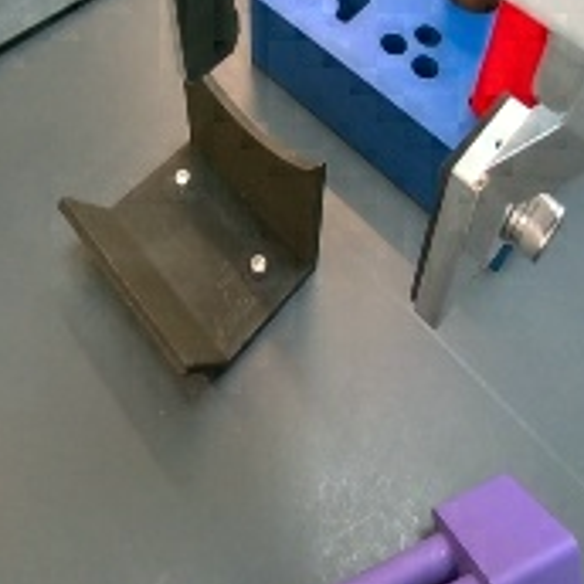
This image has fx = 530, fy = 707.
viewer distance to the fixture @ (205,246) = 13.4 in
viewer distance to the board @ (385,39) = 14.5 in
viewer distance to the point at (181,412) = 11.8 in
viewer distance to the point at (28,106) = 15.6 in
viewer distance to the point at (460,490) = 11.3 in
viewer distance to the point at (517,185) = 4.2 in
